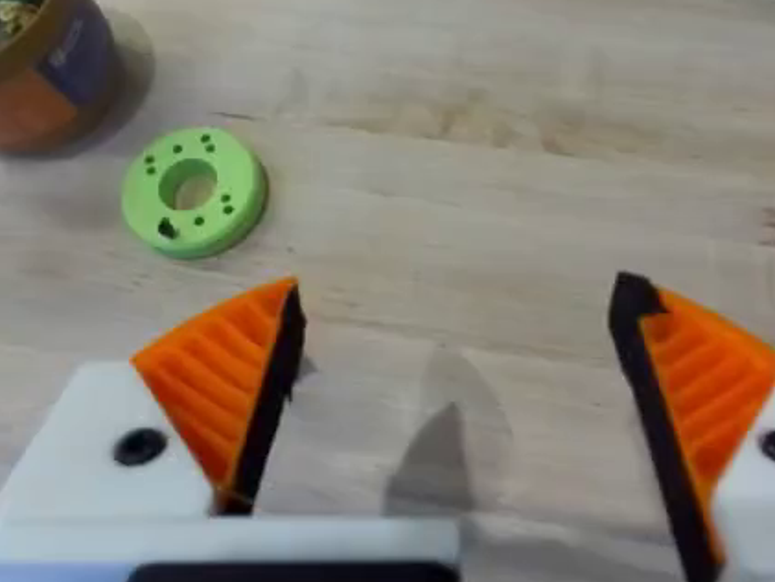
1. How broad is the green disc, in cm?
8.5
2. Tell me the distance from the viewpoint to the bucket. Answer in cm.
41.0
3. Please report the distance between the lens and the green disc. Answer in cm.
44.7
